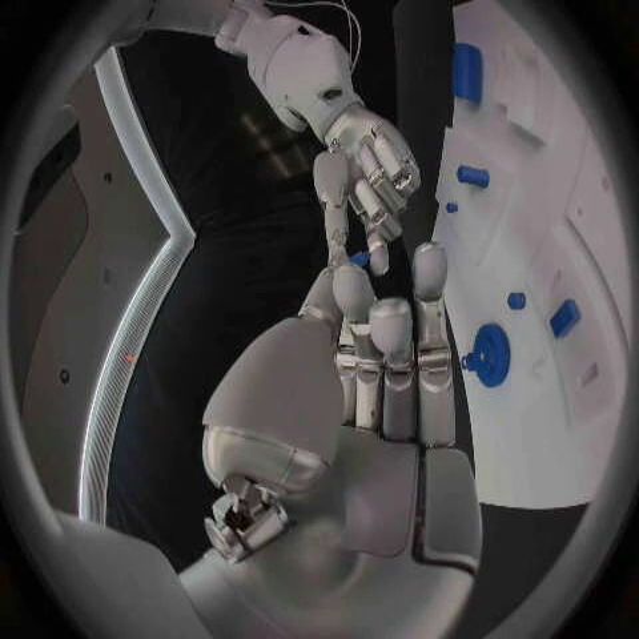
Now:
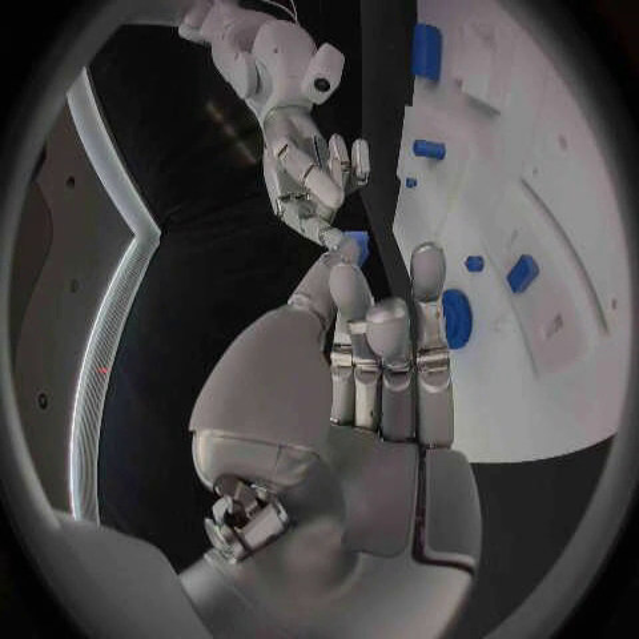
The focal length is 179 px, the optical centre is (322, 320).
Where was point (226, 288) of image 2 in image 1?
[257, 297]
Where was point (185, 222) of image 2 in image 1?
[219, 229]
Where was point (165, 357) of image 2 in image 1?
[192, 357]
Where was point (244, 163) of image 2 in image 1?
[278, 176]
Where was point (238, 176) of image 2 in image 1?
[272, 188]
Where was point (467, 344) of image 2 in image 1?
[504, 383]
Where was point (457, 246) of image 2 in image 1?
[499, 281]
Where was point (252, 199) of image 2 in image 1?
[285, 211]
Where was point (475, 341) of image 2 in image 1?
[512, 381]
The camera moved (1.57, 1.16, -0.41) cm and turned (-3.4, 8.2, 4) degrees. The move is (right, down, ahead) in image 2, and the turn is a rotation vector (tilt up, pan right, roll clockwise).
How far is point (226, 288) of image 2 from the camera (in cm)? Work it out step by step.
Match in image 1: (257, 297)
Lens distortion: too large to triangulate
Depth by eye ≈ 78.9 cm
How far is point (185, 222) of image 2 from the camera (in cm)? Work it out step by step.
Match in image 1: (219, 229)
Lens distortion: too large to triangulate
Depth by eye ≈ 103.4 cm
